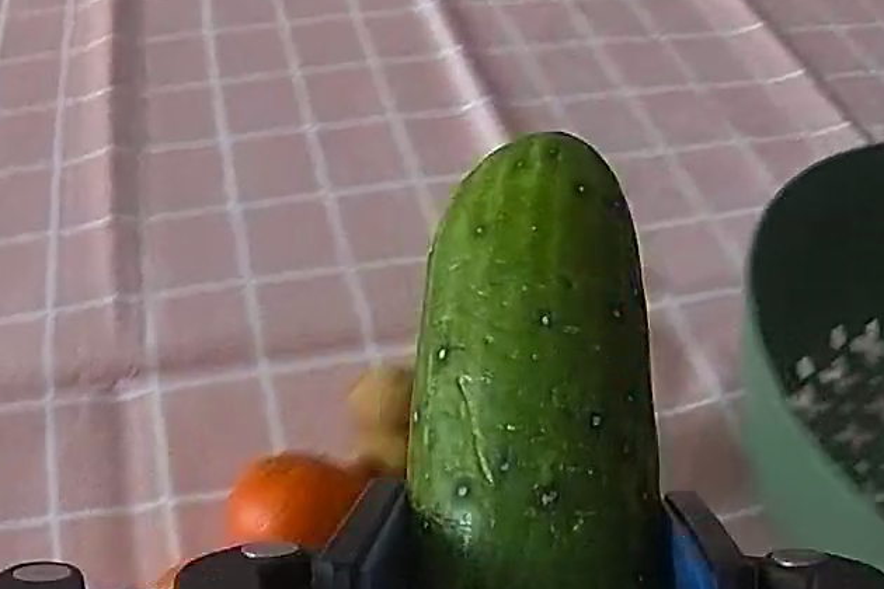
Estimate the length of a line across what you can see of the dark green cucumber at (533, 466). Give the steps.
Real size ≈ 3.4 cm
Opposite edges: (408, 470), (656, 464)
Size in pixels = √((656 - 408)² + (470 - 464)²) = 248 px
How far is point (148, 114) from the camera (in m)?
0.46
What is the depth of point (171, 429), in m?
0.34
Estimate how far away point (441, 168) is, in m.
0.45
